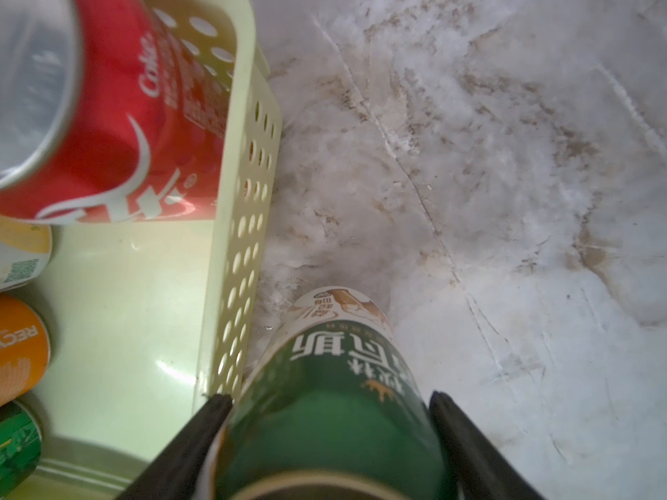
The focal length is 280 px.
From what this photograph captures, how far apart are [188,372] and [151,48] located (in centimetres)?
17.8

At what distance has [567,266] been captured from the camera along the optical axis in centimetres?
16.9

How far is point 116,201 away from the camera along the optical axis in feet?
0.238

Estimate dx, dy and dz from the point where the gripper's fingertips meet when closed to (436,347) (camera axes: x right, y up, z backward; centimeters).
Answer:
(6.6, -0.8, -8.4)

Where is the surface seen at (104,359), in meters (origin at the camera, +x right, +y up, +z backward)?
(-0.154, -0.069, -0.187)

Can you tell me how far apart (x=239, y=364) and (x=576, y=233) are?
0.210m

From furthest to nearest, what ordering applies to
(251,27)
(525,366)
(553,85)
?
(525,366) > (553,85) > (251,27)

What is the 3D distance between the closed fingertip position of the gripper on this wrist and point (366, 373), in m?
0.029

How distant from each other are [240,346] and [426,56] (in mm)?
184

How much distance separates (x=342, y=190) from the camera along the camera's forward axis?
169 millimetres

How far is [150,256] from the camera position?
0.176m

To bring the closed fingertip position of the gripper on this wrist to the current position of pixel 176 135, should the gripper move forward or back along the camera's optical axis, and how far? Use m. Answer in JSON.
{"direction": "back", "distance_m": 0.019}

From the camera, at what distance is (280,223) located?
0.173 meters

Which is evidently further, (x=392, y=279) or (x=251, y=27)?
(x=392, y=279)

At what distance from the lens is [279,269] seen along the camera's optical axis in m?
0.177

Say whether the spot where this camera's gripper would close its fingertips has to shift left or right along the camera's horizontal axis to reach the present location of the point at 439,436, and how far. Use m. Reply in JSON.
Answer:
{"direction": "right", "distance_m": 0.032}

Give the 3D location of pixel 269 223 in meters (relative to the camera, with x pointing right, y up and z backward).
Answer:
(-0.040, 0.015, -0.173)

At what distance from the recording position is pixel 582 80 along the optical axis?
15.5 centimetres

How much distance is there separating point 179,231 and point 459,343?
0.187 meters

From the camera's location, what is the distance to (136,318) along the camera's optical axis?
182mm

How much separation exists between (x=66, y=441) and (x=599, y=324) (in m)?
0.363

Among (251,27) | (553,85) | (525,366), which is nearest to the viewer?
(251,27)

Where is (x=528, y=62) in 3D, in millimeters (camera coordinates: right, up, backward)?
(108, 96, -155)

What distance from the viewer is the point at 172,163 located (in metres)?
0.080

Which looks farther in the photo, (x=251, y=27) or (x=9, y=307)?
(x=9, y=307)

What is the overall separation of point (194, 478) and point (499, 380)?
18.1 centimetres
